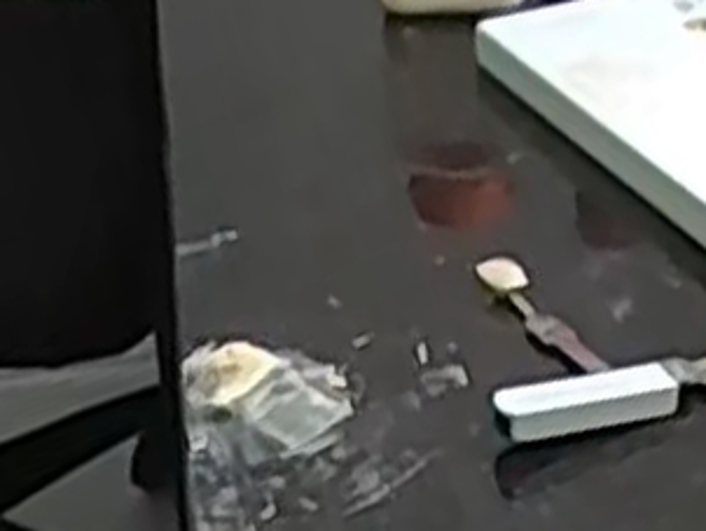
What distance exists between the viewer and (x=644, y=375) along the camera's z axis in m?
0.303

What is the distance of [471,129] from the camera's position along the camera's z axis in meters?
0.477

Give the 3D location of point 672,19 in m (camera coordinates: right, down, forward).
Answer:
(0.081, -0.063, 0.426)

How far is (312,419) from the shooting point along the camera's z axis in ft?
1.021

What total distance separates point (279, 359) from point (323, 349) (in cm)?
1.0

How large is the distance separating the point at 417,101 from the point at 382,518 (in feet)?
0.695

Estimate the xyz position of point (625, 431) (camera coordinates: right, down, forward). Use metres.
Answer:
(0.048, 0.029, 0.301)

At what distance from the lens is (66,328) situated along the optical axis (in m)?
0.969

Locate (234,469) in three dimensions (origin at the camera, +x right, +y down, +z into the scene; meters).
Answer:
(-0.020, 0.035, 0.299)

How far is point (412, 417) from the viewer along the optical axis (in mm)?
308

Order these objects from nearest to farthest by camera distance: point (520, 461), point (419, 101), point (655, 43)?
point (520, 461) < point (655, 43) < point (419, 101)

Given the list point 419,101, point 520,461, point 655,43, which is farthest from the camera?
point 419,101

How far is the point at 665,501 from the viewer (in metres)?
0.286

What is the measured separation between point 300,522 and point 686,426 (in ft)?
0.239

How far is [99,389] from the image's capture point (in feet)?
5.092

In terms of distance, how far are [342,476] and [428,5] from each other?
0.655ft

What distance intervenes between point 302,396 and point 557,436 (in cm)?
4.9

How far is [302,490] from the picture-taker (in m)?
0.293

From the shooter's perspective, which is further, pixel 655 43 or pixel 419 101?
pixel 419 101

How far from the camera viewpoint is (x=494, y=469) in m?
0.296
